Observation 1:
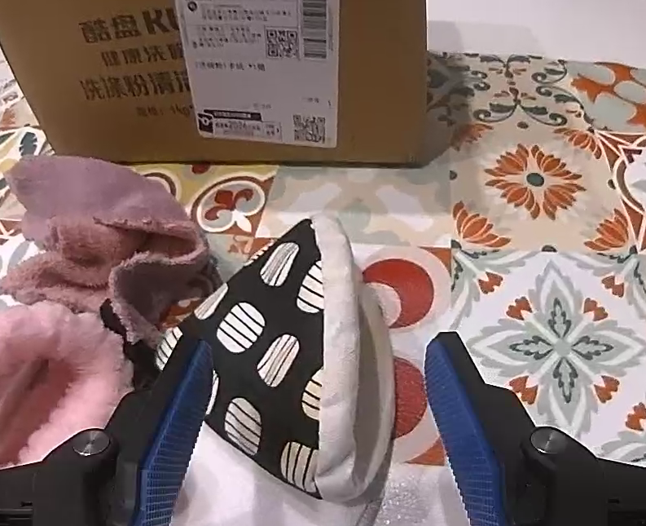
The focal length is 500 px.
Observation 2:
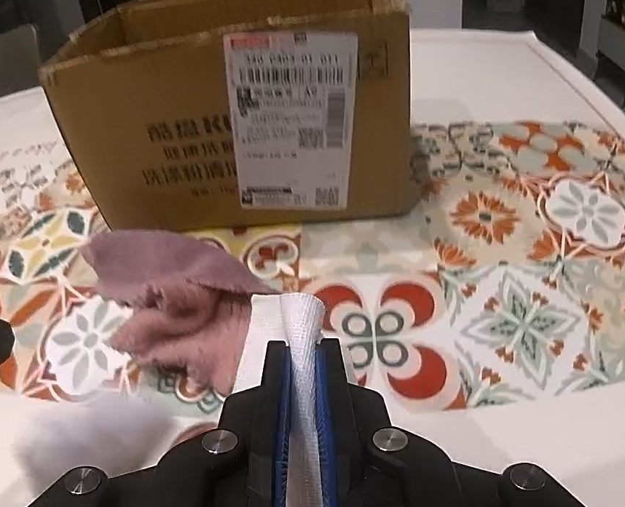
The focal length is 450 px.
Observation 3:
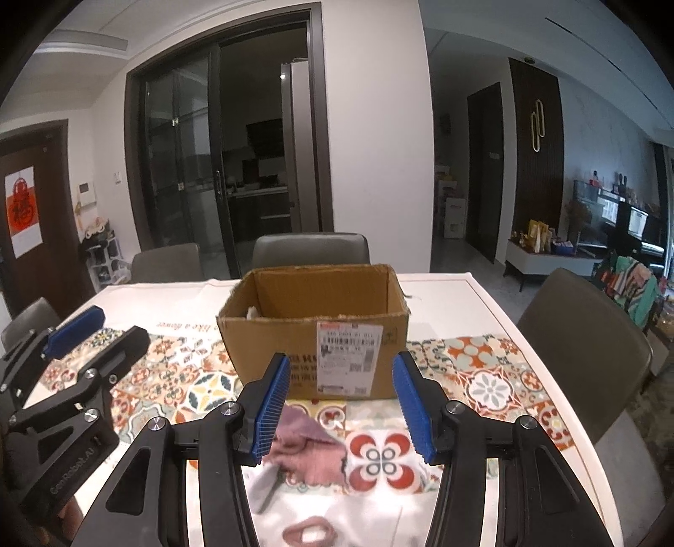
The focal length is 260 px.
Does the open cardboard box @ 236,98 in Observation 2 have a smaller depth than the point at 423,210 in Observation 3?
yes

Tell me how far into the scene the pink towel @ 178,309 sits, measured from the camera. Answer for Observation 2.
245 millimeters

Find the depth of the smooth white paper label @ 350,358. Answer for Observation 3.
306 millimeters

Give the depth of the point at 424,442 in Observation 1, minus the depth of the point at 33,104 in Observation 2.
-443 millimeters

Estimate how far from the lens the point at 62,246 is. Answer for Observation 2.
336 millimeters

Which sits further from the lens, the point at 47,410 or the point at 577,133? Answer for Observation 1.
the point at 577,133

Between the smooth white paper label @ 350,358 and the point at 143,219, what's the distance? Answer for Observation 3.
2090 millimeters

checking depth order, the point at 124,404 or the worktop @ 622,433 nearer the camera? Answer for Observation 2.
the worktop @ 622,433

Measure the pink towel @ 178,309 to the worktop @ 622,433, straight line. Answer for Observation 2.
258 millimeters

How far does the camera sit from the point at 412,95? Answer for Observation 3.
1088 millimeters

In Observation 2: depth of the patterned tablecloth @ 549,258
276 millimeters

